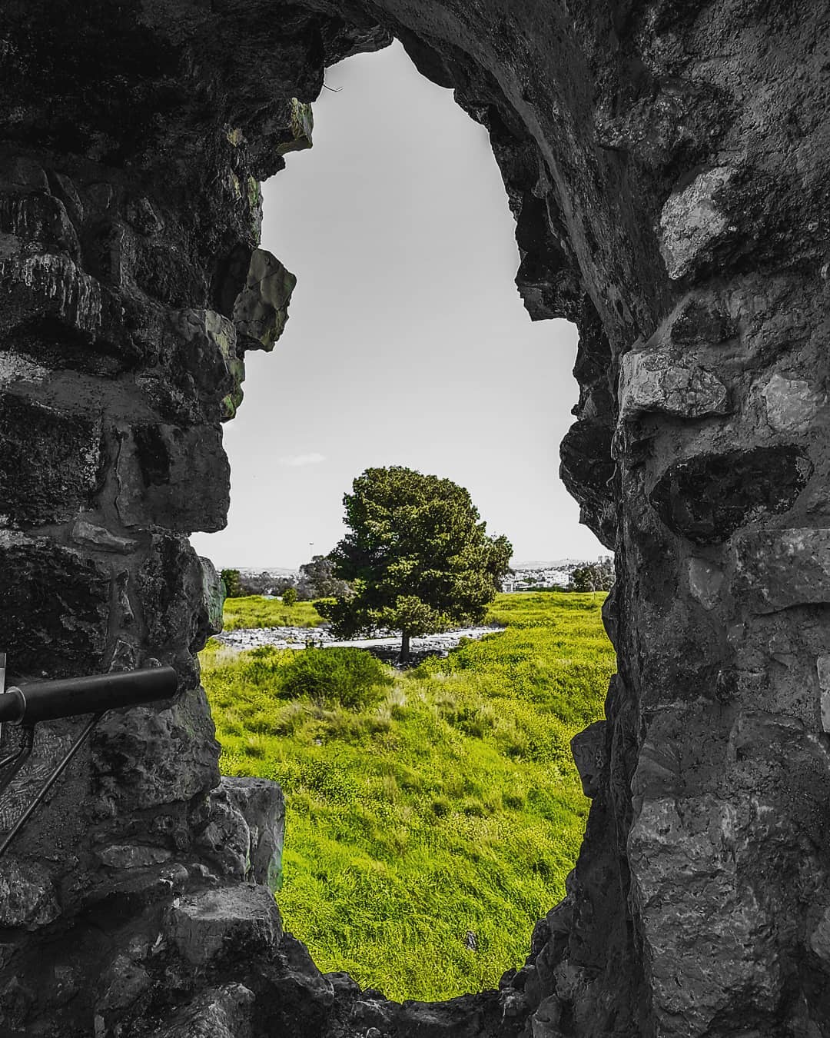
Prompt: Can you estimate how long the grey rock located at (729, 491) is? Give it in m. Just the number.
Response: 0.26

Prompt: Quick question, how long is the rough stone block located at (698, 915)? Give it in m. Just the number.
Response: 0.36

Prompt: At what distance from the camera does the rough stone block located at (698, 915) appear? Give it in m. Just the number.
Response: 1.31

Prompt: What is the distance between the camera and the grey rock located at (729, 491)? Give it in m. Just the number.
Response: 1.35

